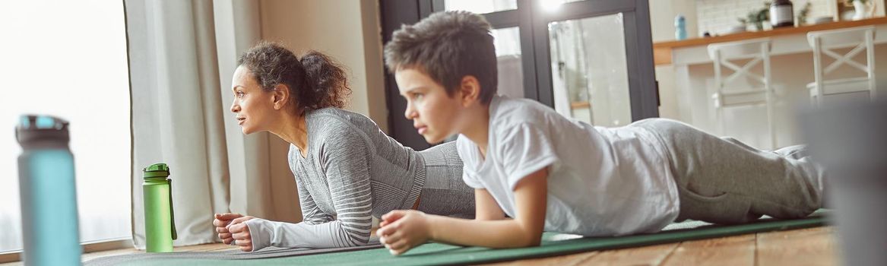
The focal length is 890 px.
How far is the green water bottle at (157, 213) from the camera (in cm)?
222.5
